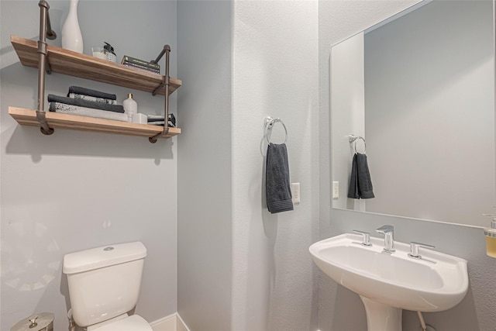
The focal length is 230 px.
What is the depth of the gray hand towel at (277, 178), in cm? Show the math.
Opposite edges: (271, 142), (279, 212)
True size: about 36.9 cm
Apparent size = sqrt((279 - 271)^2 + (212 - 142)^2) = 70 px
Depth = focal length * true size / apparent size = 230 * 36.9 / 70 = 121.2 cm
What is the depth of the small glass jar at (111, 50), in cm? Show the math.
Opposite edges: (106, 41), (113, 62)
True size: about 12.3 cm
Apparent size = sqrt((113 - 106)^2 + (62 - 41)^2) = 22 px
Depth = focal length * true size / apparent size = 230 * 12.3 / 22 = 128.6 cm
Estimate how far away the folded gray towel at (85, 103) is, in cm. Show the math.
Opposite edges: (47, 98), (123, 109)
True size: about 39.9 cm
Apparent size = sqrt((123 - 47)^2 + (109 - 98)^2) = 77 px
Depth = focal length * true size / apparent size = 230 * 39.9 / 77 = 119.2 cm
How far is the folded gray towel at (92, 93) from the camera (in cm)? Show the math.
Opposite edges: (68, 90), (115, 94)
True size: about 25.6 cm
Apparent size = sqrt((115 - 68)^2 + (94 - 90)^2) = 47 px
Depth = focal length * true size / apparent size = 230 * 25.6 / 47 = 125.3 cm
